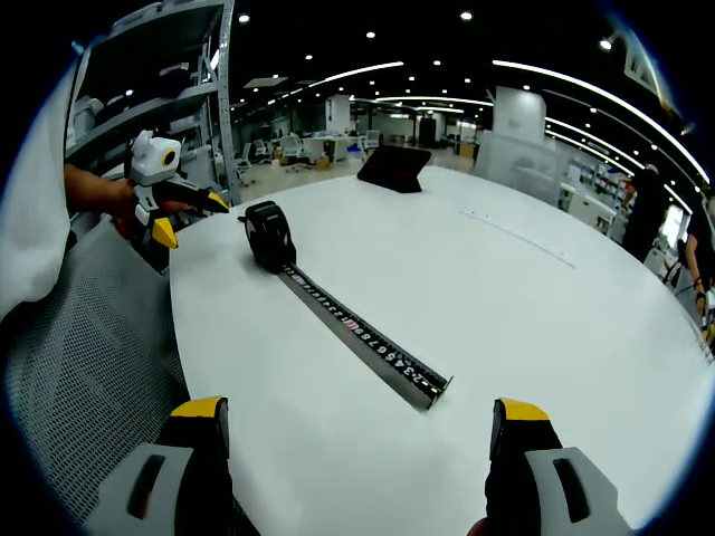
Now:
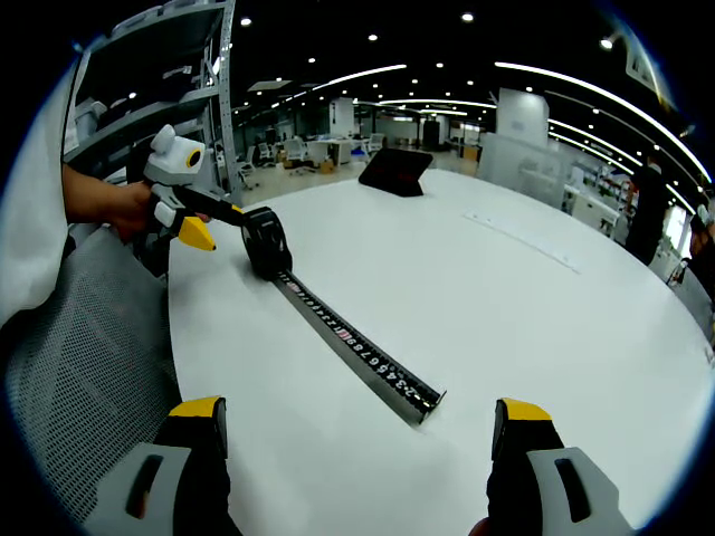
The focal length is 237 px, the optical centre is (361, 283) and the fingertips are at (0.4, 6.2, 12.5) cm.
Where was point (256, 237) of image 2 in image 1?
[261, 230]
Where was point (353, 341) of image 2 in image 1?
[360, 330]
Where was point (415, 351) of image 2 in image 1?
[420, 340]
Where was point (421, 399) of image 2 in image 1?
[429, 385]
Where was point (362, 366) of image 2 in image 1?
[371, 355]
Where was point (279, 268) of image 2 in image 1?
[284, 261]
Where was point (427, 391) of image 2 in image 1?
[434, 377]
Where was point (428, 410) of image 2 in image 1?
[436, 395]
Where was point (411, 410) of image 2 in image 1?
[420, 395]
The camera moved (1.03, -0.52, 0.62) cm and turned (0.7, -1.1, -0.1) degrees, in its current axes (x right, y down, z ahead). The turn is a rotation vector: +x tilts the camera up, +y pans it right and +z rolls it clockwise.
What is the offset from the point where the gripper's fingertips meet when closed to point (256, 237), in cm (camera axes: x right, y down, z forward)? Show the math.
Match in image 1: (261, 230)
Lens distortion: too large to triangulate
Estimated depth: about 27.7 cm
Right of the camera: about -13.3 cm
Down from the camera: about -5.9 cm
From the fingertips = (right, down, depth) - fingertips = (-13.3, -5.9, 27.7) - (0.4, 6.2, 12.5) = (-13.7, -12.1, 15.2) cm
Between the fingers? no
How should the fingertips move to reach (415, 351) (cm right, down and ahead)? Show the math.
Match in image 1: (420, 340)
Lens distortion: small
Without the rotation = (420, 340) rotated by (-0.7, 1.1, 0.1) degrees = (425, 343)
Parallax in x = 425 - 415 = 10 px
Pixels from centre = 425 - 361 = 64 px
Depth = (focal length * move right - pixels from centre * move ahead) / parallax = (237 * 1.03 - 64 * 0.62) / 10 = (244.11 - 39.68) / 10 = 204.43 / 10 = 20.4 cm
Right of the camera: about 4.9 cm
Down from the camera: about 6.1 cm
From the fingertips = (right, down, depth) - fingertips = (4.9, 6.1, 20.4) - (0.4, 6.2, 12.5) = (4.5, -0.1, 7.9) cm
Between the fingers? no
